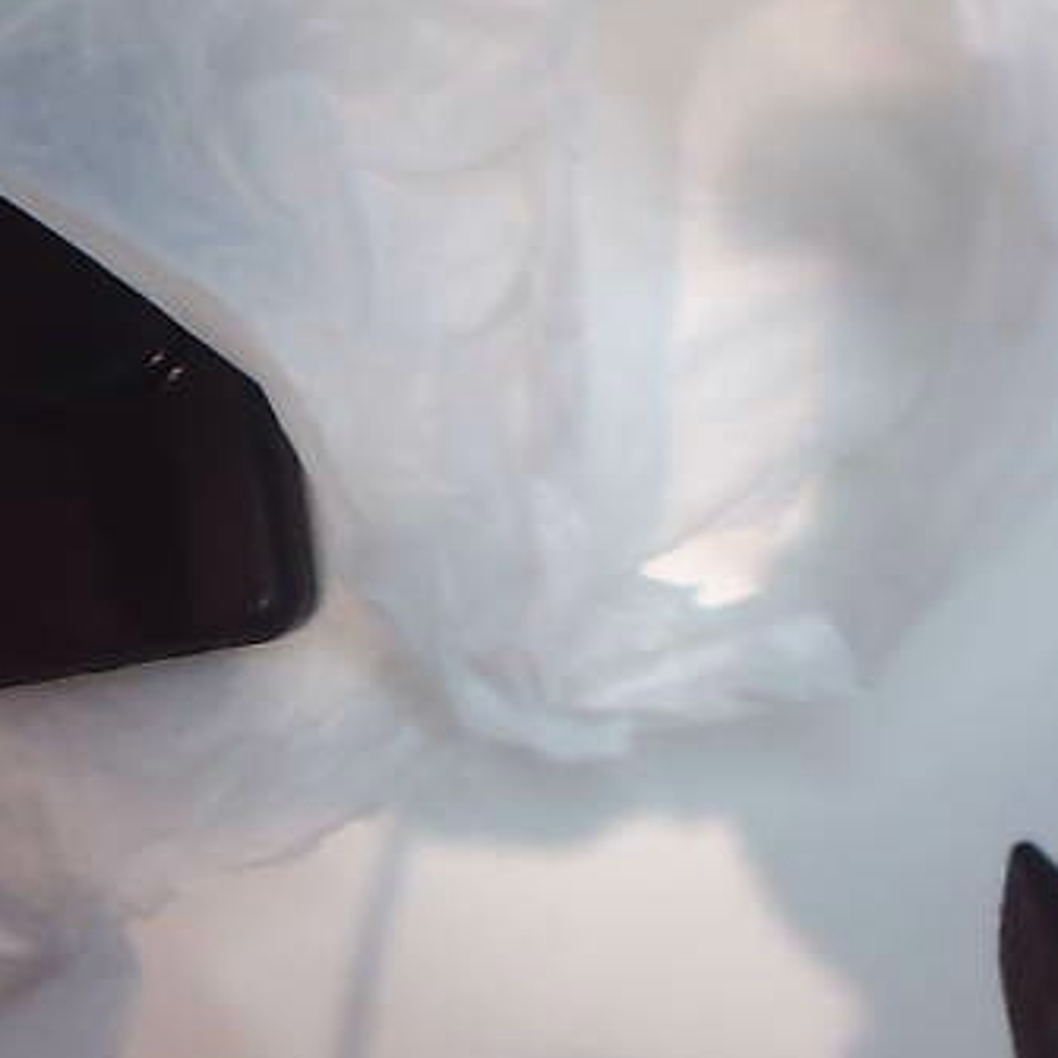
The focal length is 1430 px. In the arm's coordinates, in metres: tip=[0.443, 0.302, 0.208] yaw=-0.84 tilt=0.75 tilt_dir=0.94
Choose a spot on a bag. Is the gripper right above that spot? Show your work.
Bag: at (484, 39)
Spot straight below the gripper: (698, 695)
Offset right in the picture ~ -0.038 m
Offset up in the picture ~ 0.117 m
Picture right, in the arm's axes = (cos(yaw), sin(yaw)) = (cos(-0.84), sin(-0.84)) = (0.667, -0.745)
Picture up, in the arm's axes = (-sin(yaw), cos(yaw)) = (0.745, 0.667)
Move = offset right * picture right + offset up * picture up = -0.038 * (0.667, -0.745) + 0.117 * (0.745, 0.667) = (0.062, 0.106) m
Target = tip + move = (0.443, 0.302) + (0.062, 0.106) = (0.505, 0.408) m
Distance to move = sqrt(0.062**2 + 0.106**2) = 0.123 m
Lined up (within 0.02 m)? 0.123 >= 0.02, so no
